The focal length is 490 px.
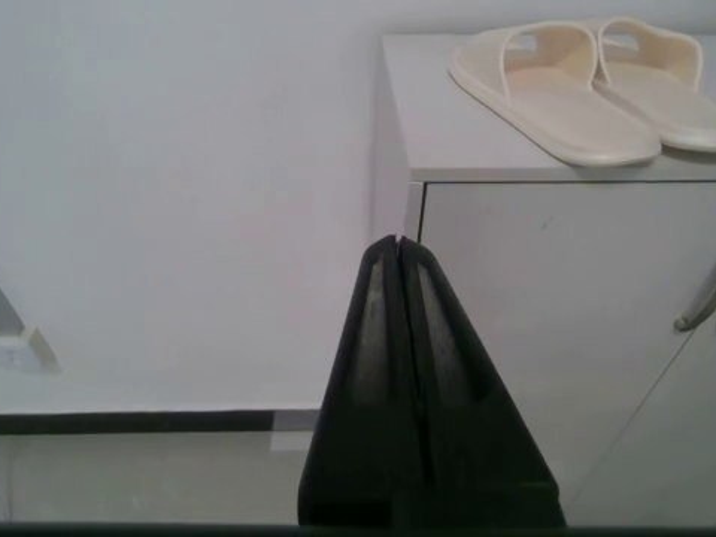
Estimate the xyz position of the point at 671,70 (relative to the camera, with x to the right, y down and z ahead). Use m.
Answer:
(0.204, -0.129, 0.314)

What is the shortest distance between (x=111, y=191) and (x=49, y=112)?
91 millimetres

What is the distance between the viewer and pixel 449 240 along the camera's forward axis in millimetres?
273

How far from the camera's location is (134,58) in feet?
1.417

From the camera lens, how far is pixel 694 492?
1.721 ft

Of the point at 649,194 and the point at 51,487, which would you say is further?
the point at 51,487

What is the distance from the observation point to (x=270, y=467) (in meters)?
0.766

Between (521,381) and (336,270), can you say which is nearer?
(521,381)

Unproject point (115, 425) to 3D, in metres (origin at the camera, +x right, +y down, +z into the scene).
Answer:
(-0.389, 0.252, 0.768)

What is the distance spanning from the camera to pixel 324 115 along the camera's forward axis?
18.54 inches

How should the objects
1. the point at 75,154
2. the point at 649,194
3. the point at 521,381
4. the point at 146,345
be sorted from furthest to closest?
the point at 146,345
the point at 75,154
the point at 521,381
the point at 649,194

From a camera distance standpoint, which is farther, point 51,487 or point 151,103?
point 51,487

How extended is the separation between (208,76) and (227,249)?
195 millimetres

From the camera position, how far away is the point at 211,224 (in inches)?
21.36

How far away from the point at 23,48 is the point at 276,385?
515mm

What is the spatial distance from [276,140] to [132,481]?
1.929 ft

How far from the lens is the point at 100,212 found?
20.73 inches

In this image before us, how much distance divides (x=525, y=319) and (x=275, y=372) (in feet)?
1.545

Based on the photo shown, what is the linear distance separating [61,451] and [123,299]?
34.8cm

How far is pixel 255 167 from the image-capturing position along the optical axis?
0.503m

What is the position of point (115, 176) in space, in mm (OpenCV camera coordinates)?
(-252, -95, 501)

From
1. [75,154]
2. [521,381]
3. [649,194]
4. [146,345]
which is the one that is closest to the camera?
[649,194]

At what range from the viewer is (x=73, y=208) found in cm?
52.1
